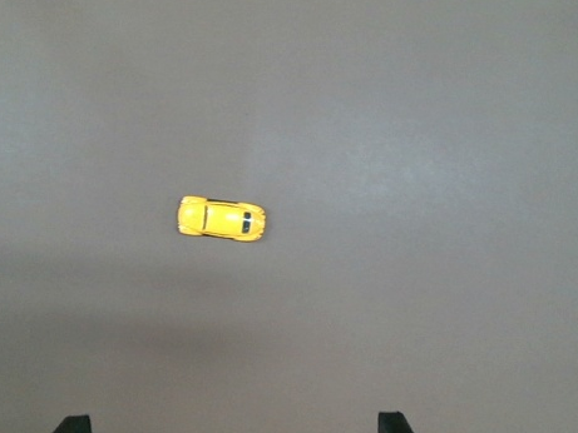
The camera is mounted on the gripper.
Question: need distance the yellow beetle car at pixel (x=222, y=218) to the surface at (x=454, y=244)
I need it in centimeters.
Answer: About 28.6cm.

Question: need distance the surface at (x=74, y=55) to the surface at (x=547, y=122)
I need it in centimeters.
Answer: About 58.7cm.

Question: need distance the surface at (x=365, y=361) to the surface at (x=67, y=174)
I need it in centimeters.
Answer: About 44.6cm.

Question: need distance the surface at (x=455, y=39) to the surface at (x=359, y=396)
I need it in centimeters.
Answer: About 45.5cm.

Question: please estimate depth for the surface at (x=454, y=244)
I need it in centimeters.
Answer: About 60.4cm.

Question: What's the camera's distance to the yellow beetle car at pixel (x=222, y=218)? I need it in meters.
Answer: About 0.567m.

